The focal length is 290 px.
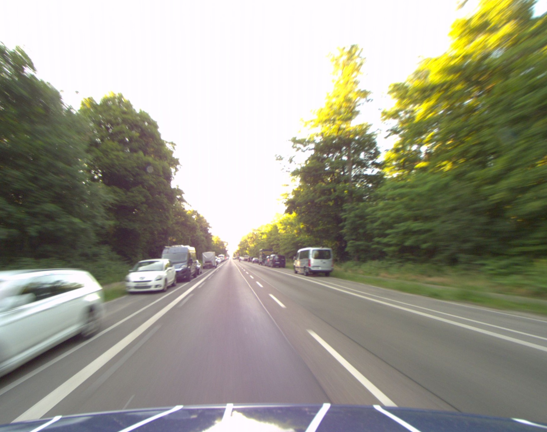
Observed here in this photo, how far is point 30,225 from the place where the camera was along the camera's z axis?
13.9 meters

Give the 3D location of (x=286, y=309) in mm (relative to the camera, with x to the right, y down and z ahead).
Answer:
(367, 2882, 8669)

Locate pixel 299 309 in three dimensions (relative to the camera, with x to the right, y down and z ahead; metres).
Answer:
(0.77, 2.93, 8.90)

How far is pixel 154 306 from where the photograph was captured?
931cm

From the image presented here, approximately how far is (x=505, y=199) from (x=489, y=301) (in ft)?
27.3

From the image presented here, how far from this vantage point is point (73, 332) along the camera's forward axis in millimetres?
4365

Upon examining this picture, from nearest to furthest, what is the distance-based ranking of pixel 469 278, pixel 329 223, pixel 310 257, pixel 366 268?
pixel 469 278 < pixel 310 257 < pixel 366 268 < pixel 329 223

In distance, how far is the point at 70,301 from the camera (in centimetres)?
457

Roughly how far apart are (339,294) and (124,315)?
29.8 feet

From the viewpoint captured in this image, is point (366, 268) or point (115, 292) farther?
point (366, 268)

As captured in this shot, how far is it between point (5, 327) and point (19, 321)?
36cm

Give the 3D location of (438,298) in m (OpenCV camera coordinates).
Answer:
(6.61, 3.45, 12.47)

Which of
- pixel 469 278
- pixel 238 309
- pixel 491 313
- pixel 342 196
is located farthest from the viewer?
pixel 342 196

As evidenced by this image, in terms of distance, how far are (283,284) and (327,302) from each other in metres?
6.71

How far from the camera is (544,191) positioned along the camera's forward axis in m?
13.9

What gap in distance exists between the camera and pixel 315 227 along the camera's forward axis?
35263mm

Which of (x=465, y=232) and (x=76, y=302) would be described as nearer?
(x=76, y=302)

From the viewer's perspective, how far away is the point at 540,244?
15.1 metres

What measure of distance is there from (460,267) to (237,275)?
15056 mm

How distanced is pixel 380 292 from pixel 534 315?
5.70 metres

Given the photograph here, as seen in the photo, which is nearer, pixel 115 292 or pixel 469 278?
pixel 115 292

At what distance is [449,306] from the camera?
10961 millimetres

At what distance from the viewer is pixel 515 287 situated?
13430 mm
